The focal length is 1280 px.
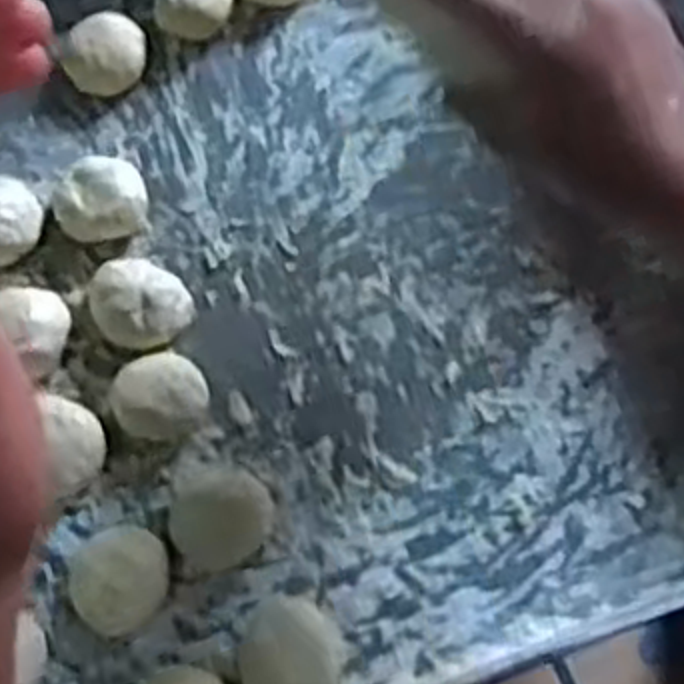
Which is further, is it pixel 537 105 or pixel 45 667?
pixel 45 667

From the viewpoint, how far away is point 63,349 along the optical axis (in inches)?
25.95

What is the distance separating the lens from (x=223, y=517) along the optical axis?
0.650 metres

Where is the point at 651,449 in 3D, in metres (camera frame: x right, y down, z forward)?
(0.156, 0.053, 0.665)

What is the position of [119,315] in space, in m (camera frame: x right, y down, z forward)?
(-0.114, -0.014, 0.649)

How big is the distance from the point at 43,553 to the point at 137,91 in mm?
252

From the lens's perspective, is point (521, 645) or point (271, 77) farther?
point (271, 77)

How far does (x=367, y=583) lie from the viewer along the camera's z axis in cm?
64.7

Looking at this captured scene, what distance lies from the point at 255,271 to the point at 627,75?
24.5 centimetres

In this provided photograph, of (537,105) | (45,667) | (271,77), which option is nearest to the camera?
(537,105)

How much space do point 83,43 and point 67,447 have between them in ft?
0.711

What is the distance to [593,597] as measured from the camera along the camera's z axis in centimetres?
64.6

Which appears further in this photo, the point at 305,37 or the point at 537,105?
the point at 305,37

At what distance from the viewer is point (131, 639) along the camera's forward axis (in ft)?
2.077

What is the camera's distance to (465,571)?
64.9 cm

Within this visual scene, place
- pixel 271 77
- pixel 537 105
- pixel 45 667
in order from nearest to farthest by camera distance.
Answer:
pixel 537 105 → pixel 45 667 → pixel 271 77

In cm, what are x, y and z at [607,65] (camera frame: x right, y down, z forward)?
(10.4, -10.8, 50.0)

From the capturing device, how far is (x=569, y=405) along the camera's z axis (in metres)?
0.669

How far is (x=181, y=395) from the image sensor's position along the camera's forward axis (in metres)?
0.646

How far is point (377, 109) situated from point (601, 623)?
289 millimetres

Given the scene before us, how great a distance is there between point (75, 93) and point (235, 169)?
3.86 inches

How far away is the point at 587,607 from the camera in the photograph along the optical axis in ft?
2.116

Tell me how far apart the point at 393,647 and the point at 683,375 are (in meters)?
0.202
